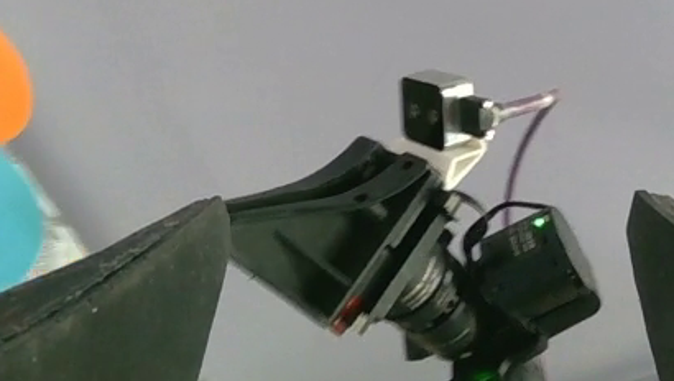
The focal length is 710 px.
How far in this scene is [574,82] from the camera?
705mm

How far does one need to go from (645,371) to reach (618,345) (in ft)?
0.183

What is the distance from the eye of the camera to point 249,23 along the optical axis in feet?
2.481

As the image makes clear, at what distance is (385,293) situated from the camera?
374mm

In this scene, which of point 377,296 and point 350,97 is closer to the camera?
point 377,296

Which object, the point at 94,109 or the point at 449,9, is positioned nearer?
the point at 449,9

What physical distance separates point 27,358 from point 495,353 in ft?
1.290

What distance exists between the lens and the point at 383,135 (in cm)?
77.9

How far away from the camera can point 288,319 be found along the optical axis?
0.921 metres

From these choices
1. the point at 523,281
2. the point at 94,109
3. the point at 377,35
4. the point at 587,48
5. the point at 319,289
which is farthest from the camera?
the point at 94,109

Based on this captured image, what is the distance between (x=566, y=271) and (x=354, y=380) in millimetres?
592

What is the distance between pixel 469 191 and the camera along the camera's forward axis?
78.5 cm

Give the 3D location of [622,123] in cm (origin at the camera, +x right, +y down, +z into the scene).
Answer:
(30.3, -6.9, 71.4)

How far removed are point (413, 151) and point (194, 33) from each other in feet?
1.407

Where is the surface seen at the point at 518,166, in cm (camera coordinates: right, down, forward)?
(20.1, -2.6, 76.2)

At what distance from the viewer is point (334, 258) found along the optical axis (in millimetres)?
372

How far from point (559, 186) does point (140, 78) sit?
0.479m

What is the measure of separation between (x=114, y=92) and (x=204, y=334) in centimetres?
73.0

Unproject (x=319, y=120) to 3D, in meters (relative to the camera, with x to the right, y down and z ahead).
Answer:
(-0.016, -0.078, 0.789)

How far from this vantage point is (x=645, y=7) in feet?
2.146

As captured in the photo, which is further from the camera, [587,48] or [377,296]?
[587,48]

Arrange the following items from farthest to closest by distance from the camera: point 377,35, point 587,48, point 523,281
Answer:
point 377,35, point 587,48, point 523,281

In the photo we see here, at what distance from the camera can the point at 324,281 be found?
373 millimetres
